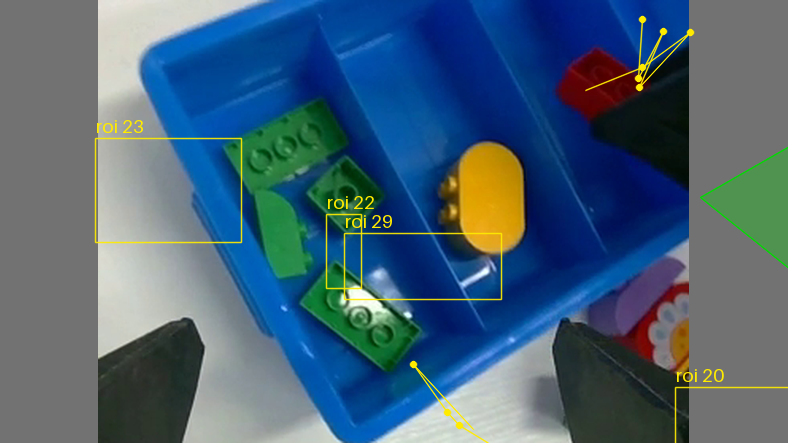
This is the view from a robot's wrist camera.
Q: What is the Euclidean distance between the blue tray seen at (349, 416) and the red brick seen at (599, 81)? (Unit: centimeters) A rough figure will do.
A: 22 cm
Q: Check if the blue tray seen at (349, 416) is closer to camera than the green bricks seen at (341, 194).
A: yes
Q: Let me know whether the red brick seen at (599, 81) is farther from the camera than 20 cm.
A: yes
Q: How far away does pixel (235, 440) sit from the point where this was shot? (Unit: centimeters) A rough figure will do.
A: 33 cm
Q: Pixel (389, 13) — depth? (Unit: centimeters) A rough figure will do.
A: 35 cm
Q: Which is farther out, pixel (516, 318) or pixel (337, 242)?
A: pixel (337, 242)
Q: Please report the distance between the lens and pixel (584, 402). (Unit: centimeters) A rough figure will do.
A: 12 cm
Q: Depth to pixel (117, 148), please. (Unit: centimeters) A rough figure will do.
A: 35 cm
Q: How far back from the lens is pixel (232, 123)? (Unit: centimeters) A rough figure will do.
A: 35 cm
